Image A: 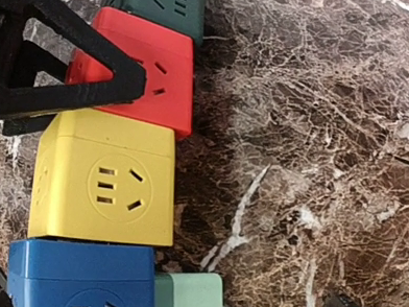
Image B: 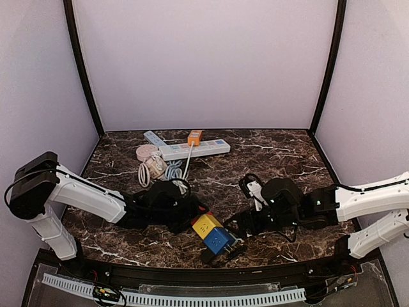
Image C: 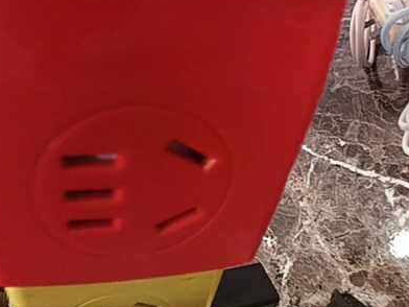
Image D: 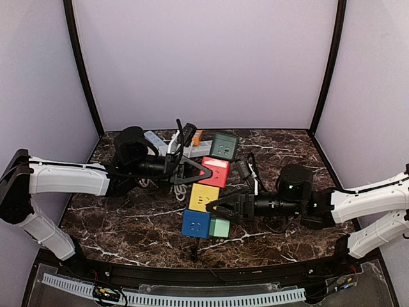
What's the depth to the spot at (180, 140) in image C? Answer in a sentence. As far as I can tell, the spot at (180, 140) in image C is 5.1 centimeters from the camera.
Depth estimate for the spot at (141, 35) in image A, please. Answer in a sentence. Along the camera's viewing axis, the spot at (141, 35) in image A is 17.7 centimeters out.
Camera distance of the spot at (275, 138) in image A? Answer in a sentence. From where the picture was taken, the spot at (275, 138) in image A is about 21.4 centimeters away.
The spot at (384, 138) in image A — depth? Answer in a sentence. The spot at (384, 138) in image A appears at a camera distance of 19.5 centimeters.
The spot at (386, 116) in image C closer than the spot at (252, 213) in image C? No
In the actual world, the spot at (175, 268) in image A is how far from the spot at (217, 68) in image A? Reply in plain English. Straight-line distance, the spot at (175, 268) in image A to the spot at (217, 68) in image A: 13.3 centimeters.
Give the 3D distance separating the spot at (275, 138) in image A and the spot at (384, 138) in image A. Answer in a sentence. The spot at (275, 138) in image A and the spot at (384, 138) in image A are 6.7 centimeters apart.
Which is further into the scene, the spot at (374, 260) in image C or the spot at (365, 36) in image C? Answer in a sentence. Of the pair the spot at (374, 260) in image C and the spot at (365, 36) in image C, the one farther out is the spot at (365, 36) in image C.
